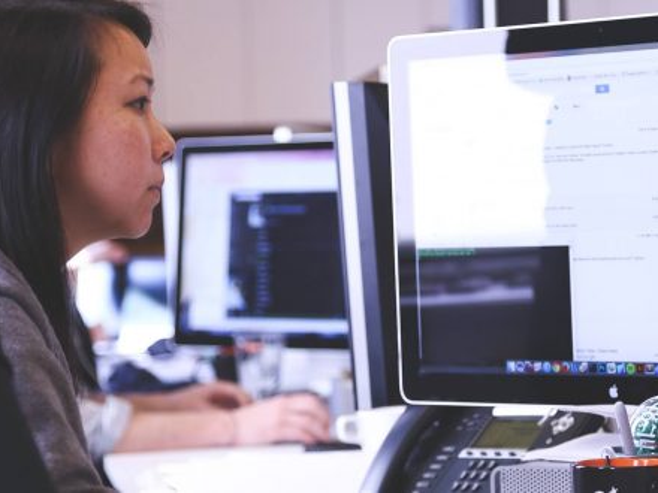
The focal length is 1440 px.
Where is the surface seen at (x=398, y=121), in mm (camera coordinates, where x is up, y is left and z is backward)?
(115, -64, -1332)

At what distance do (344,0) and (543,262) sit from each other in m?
4.11

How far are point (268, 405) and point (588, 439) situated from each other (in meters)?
1.08

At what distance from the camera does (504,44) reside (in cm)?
130

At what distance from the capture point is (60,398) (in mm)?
1114

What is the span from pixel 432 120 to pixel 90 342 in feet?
1.80

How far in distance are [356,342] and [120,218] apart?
0.89 ft

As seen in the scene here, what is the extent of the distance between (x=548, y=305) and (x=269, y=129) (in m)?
4.24

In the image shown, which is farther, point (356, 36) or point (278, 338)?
point (356, 36)

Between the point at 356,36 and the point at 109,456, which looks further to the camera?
the point at 356,36

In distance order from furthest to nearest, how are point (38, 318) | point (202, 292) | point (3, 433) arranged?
point (202, 292)
point (38, 318)
point (3, 433)

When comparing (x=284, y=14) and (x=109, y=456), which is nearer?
(x=109, y=456)

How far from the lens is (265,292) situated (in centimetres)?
256

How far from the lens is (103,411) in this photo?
7.76 feet

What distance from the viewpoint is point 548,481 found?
1157 mm

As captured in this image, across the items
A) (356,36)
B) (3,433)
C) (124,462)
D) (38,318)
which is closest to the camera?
(3,433)

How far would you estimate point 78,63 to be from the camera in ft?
4.50

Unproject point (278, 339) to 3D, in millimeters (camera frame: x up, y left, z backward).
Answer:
(-170, 91, -2610)

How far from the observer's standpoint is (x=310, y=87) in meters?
5.42

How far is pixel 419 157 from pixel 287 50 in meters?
4.13

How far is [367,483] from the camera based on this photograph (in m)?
1.37

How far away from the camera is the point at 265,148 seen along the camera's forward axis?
2552 millimetres

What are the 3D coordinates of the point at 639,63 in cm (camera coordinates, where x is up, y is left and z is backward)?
(16, -27, -125)
